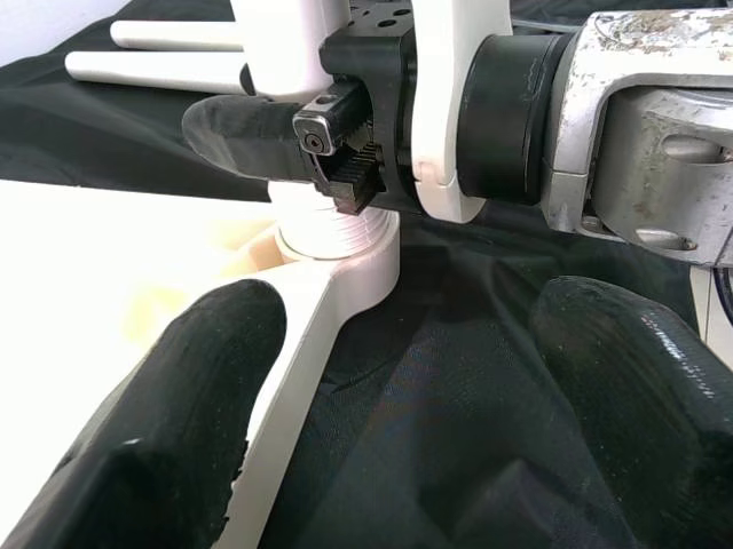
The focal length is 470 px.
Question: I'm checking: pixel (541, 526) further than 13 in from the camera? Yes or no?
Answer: No

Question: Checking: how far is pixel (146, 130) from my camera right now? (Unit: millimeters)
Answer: 356 mm

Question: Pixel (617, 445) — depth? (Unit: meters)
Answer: 0.071 m

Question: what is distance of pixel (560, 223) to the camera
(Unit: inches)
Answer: 4.7 in

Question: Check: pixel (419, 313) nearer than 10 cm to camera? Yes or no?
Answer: No

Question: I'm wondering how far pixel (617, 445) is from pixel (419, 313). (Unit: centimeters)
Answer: 14.1 cm

